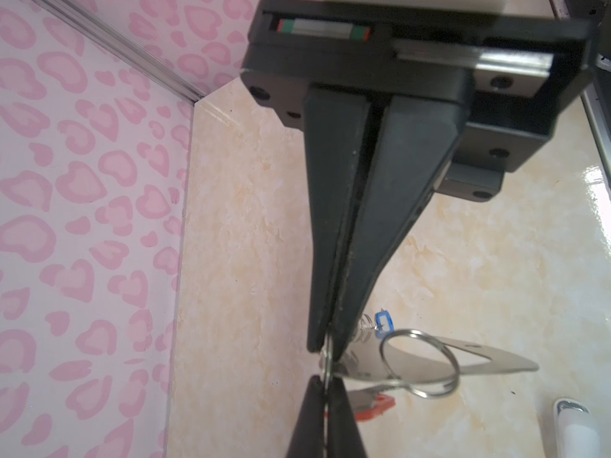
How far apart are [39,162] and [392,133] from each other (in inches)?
25.26

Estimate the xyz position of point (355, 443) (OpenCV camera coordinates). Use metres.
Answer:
(0.012, 0.047, 0.065)

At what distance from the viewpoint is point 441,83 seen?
0.07 m

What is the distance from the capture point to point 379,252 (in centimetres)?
8.3

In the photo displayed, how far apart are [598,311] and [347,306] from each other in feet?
1.07

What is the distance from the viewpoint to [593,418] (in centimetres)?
24.7

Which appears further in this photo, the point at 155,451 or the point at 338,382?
the point at 155,451

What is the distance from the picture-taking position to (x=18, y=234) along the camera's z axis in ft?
1.55

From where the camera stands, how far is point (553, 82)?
2.99 inches

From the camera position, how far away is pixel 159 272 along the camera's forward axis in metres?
0.64

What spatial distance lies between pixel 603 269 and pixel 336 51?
0.35 metres

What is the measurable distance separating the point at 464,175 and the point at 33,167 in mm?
646

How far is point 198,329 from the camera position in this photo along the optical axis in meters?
0.57

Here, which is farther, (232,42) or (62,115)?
(232,42)

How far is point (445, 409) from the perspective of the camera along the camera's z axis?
315mm

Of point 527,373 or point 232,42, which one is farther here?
point 232,42

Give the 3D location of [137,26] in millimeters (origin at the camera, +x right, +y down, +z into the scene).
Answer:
(-348, -396, 617)
